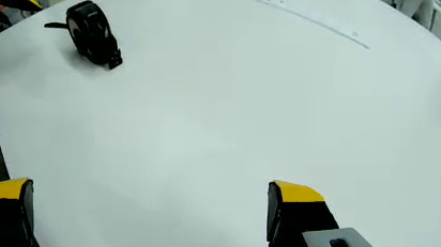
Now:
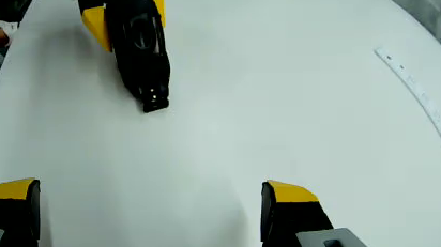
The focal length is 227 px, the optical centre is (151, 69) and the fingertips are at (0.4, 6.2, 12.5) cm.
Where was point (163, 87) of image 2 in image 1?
[117, 54]
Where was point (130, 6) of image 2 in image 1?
[84, 9]
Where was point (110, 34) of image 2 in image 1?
[75, 33]
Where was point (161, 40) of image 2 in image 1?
[107, 27]
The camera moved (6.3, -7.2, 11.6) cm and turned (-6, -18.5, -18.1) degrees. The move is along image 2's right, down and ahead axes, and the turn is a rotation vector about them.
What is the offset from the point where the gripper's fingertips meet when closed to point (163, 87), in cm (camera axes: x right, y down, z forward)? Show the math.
In image 1: (117, 54)
Lens distortion: small
Corrected for the turn = (117, 54) rotated by (6, 18.5, 18.1) degrees = (200, 31)
Disparity in y = 31 − 87 = -56 px
Pixels from centre = 31 − 69 = -38 px
Depth = (focal length × move down − pixels from centre × move ahead) ÷ disparity = (227 × (-7.2) − (-38) × 11.6) ÷ (-56) = (-1634.4 − (-440.8)) ÷ (-56) = -1193.6 ÷ (-56) = 21.3 cm
Right of the camera = (x − centre x) × depth ÷ focal length = (163 − 151) × 21.3 ÷ 227 = 1.1 cm
Down from the camera = (y − centre y) × depth ÷ focal length = (87 − 69) × 21.3 ÷ 227 = 1.7 cm
From the fingertips = (right, down, depth) − fingertips = (1.1, 1.7, 21.3) − (0.4, 6.2, 12.5) = (0.7, -4.5, 8.8) cm
Is that point where the fingertips would close? no
